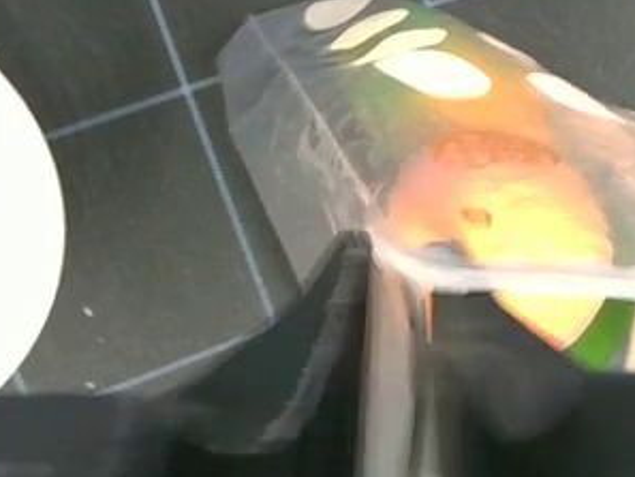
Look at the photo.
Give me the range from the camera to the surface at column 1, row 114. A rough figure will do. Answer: about 27 cm
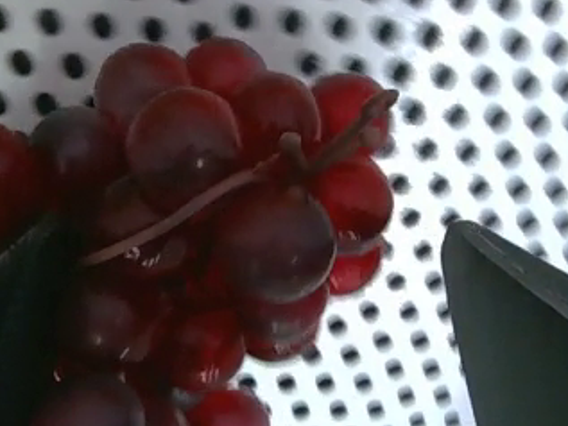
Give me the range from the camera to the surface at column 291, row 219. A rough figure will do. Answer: about 13 cm
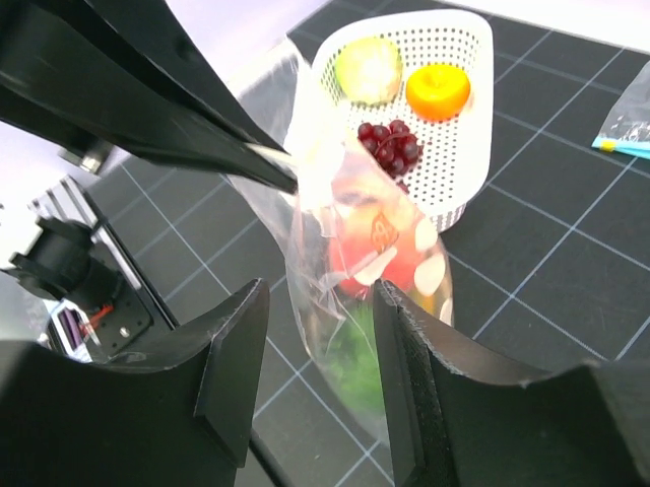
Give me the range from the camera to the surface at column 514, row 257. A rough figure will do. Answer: about 44 cm
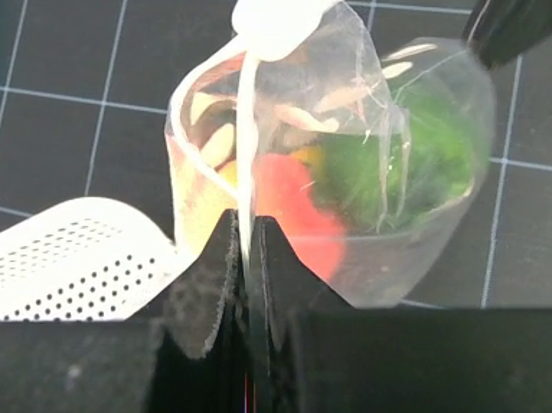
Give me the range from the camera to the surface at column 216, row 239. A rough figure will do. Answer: about 12 cm
